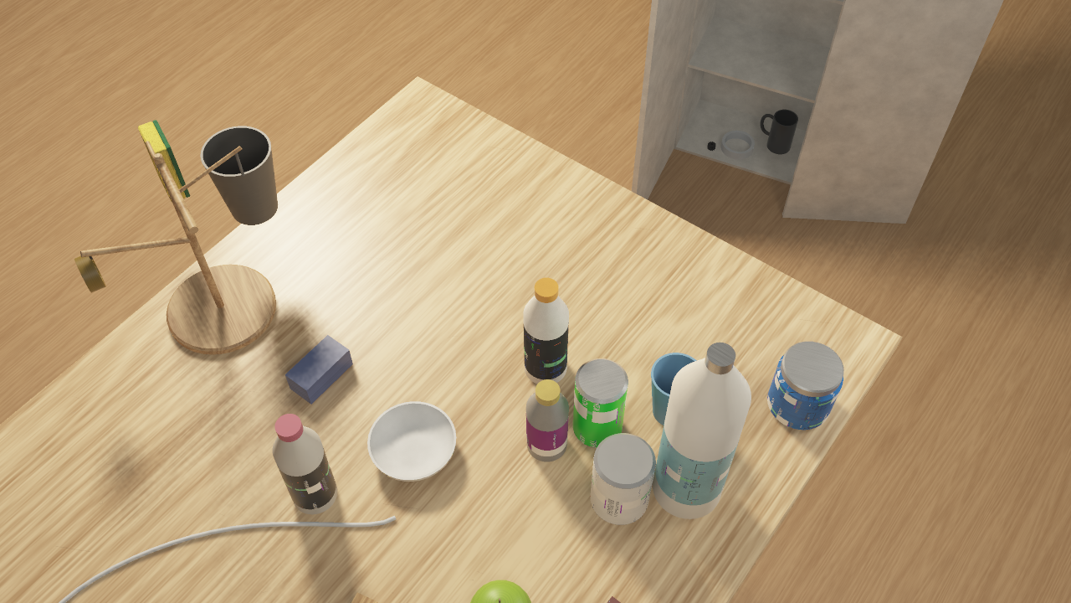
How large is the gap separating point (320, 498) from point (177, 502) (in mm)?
193

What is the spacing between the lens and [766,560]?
2.26 meters

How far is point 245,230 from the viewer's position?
1.59m

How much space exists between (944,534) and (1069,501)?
1.021 feet

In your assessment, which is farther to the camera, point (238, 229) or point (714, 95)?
point (714, 95)

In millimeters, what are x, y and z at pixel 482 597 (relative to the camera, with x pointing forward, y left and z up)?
(1185, 61, -337)

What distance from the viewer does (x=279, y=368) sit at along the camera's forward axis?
4.730 feet

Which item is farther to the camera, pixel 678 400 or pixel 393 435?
pixel 393 435

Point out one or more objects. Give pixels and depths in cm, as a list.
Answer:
- can [622, 478]: 122.1 cm

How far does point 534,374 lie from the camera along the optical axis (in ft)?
4.63

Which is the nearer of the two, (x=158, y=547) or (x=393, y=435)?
(x=158, y=547)

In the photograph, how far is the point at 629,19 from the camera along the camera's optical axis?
3.33 meters

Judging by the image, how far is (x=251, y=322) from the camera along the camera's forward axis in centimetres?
147.1

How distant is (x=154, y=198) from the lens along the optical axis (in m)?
2.88

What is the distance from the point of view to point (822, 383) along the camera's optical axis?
1.31 metres

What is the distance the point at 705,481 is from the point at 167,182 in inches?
28.52

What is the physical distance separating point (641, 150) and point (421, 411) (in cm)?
136.0

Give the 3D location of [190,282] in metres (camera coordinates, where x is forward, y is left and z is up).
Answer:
(1.513, 0.502, 0.027)
